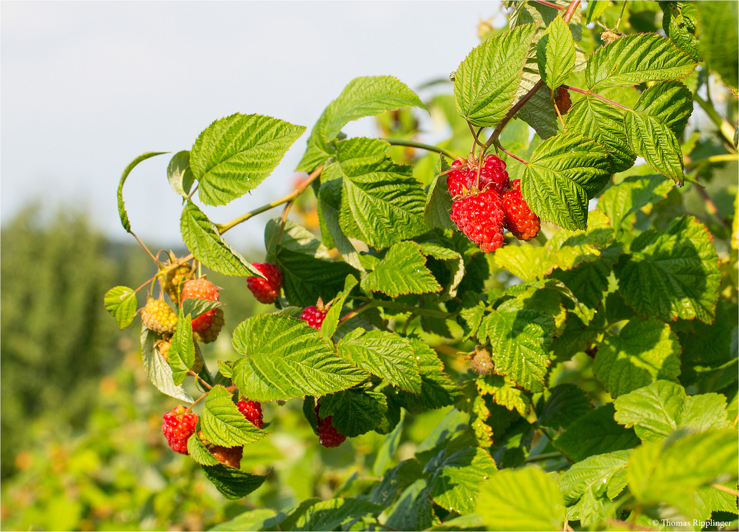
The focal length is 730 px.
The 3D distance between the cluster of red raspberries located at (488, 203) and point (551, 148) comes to 4.4 cm.
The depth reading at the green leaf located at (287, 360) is 41.7 cm.
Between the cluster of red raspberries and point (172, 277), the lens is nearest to the cluster of red raspberries.
